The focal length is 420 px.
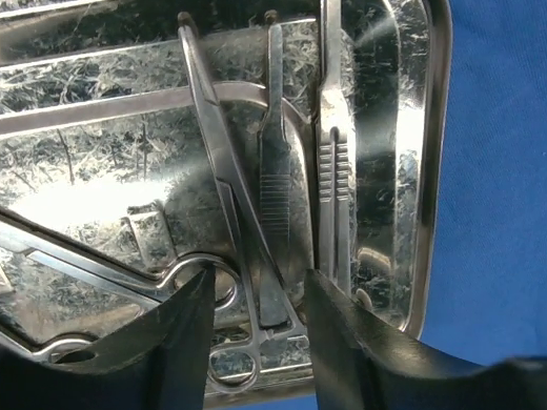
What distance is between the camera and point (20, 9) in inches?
4.11

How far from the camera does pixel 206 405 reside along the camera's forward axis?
6.89 inches

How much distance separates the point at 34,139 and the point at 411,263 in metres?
0.134

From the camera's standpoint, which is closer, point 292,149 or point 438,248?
point 292,149

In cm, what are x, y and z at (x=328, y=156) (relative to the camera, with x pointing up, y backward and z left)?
(1.5, -13.2, -1.7)

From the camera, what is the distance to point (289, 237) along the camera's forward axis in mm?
146

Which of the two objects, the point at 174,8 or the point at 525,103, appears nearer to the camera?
the point at 174,8

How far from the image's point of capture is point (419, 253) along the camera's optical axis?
15.4 cm

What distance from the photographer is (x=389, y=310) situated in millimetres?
166

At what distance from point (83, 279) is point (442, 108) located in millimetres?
131

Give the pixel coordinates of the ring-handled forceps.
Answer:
(217, 170)

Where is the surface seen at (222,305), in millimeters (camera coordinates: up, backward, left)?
(-38, -156, 20)

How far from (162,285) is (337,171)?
74mm

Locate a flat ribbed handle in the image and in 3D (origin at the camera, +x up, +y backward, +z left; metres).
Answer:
(275,191), at (0.004, -0.137, 0.000)

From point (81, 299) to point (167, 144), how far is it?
68 mm

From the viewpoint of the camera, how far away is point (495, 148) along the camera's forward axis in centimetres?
13.9

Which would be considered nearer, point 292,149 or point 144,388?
point 144,388

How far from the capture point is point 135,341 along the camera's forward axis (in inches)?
3.15

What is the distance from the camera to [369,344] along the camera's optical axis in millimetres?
79
